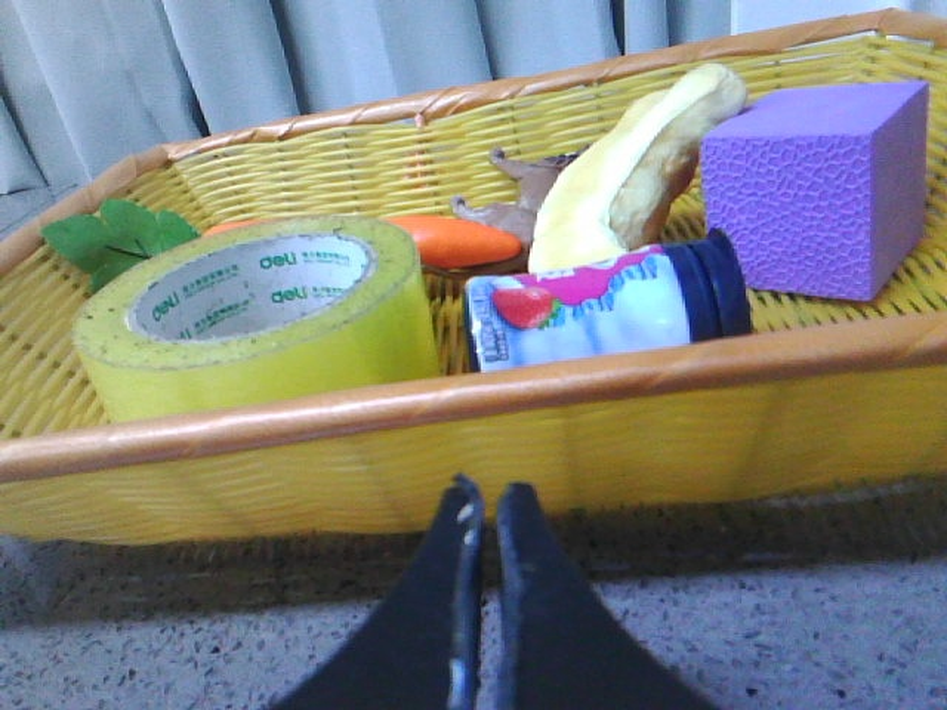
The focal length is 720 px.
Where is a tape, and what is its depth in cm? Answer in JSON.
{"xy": [281, 309], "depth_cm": 29.1}
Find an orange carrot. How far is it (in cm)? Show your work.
Location: (452, 243)
Opposite edges: (449, 269), (455, 217)
Apparent size = √((455 − 449)² + (269 − 217)²) = 52 px
True size ≈ 2.2 cm
Distance from the camera = focal length × true size ÷ apparent size = 720 × 2.2 ÷ 52 = 30.5 cm
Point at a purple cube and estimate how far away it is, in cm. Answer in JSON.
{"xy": [810, 176], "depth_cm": 24.6}
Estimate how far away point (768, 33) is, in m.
0.362
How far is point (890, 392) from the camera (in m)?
0.141
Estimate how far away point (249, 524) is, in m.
0.188
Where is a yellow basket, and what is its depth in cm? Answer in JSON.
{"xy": [823, 400], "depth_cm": 14.3}
